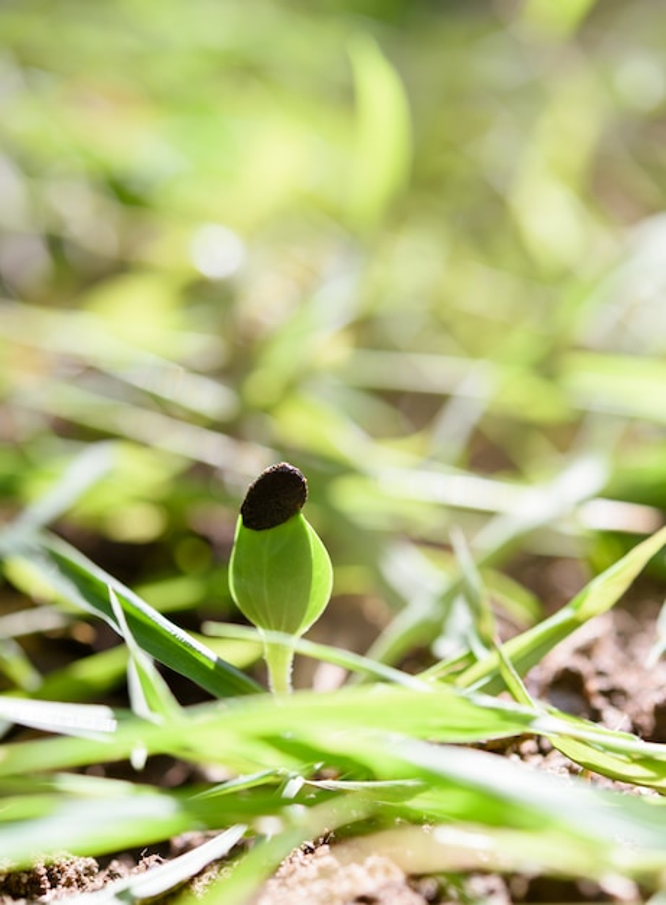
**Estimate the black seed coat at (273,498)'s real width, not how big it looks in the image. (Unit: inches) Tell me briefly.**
0.3 in

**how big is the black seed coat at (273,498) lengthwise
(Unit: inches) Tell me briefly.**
Roughly 0.4 in at its longest.

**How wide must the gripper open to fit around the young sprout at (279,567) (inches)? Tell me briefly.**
0.6 in or so.

